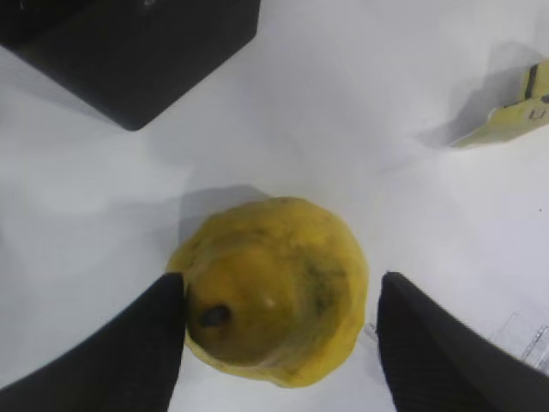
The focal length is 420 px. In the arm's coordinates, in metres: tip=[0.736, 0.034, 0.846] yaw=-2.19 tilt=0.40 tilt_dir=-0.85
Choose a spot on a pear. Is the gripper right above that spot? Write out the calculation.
Pear: pixel (274, 291)
Where the gripper would land: (282, 303)
Offset right in the image: about -0.003 m
Offset up in the image: about 0.006 m
Image right, in the arm's axes = (cos(yaw), sin(yaw)) = (cos(-2.19), sin(-2.19)) = (-0.580, -0.814)
Image up, in the arm's axes = (-sin(yaw), cos(yaw)) = (0.814, -0.580)
Move = offset right * image right + offset up * image up = -0.003 * (-0.580, -0.814) + 0.006 * (0.814, -0.580) = (0.007, -0.001) m
Target = tip + move = (0.736, 0.034) + (0.007, -0.001) = (0.743, 0.033) m
Length of the move = sqrt(0.007^2 + (-0.001)^2) = 0.007 m
Lined up (within 0.02 m)? 0.007 < 0.02, so yes
